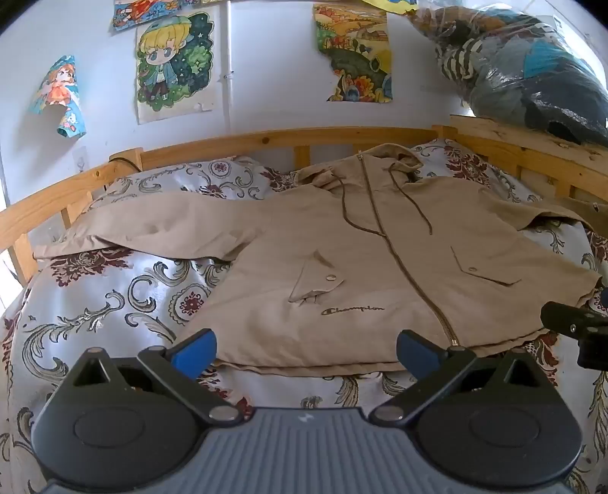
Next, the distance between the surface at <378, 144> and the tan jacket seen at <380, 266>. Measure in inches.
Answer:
approximately 21.5 inches
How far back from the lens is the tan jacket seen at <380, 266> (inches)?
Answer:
approximately 17.7 inches
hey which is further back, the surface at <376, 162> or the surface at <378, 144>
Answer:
the surface at <378, 144>
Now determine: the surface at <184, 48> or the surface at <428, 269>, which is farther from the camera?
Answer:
the surface at <184, 48>
